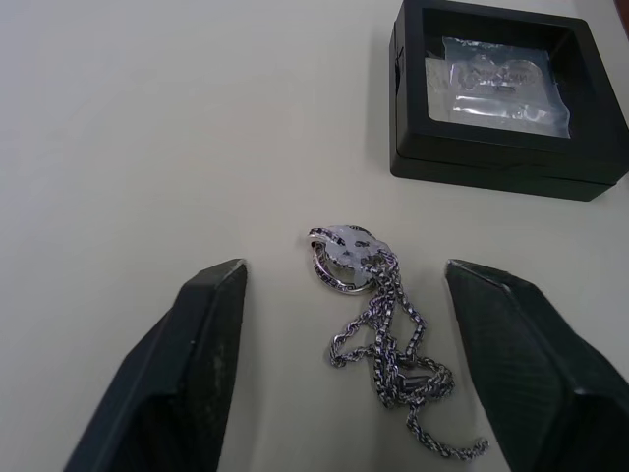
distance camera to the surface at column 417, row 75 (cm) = 11
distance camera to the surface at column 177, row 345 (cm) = 6
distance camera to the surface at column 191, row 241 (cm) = 11
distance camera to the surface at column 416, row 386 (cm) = 9
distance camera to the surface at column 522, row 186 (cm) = 12
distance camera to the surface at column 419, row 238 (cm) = 11
